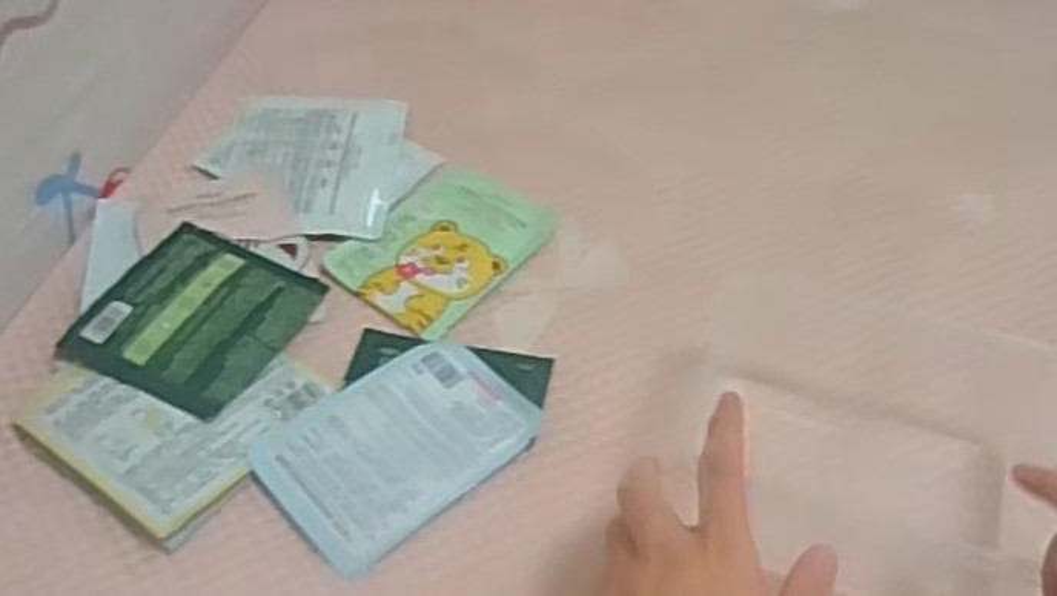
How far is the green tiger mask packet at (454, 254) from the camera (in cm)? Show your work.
Edges: (372, 306), (505, 187)
True size ≈ 12.8 cm
Size in pixels = √((505 - 372)² + (306 - 187)²) = 178 px
Focal length ≈ 1060 px
Depth = focal length · true size / size in pixels = 1060 · 12.8 / 178 = 76.2 cm
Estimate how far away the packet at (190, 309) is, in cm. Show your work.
Edges: (56, 355), (327, 286)
True size ≈ 18.2 cm
Size in pixels = √((327 - 56)² + (355 - 286)²) = 280 px
Depth = focal length · true size / size in pixels = 1060 · 18.2 / 280 = 68.9 cm
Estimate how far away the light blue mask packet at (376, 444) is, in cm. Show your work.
Edges: (291, 520), (491, 368)
True size ≈ 15.0 cm
Size in pixels = √((491 - 291)² + (520 - 368)²) = 251 px
Depth = focal length · true size / size in pixels = 1060 · 15.0 / 251 = 63.3 cm
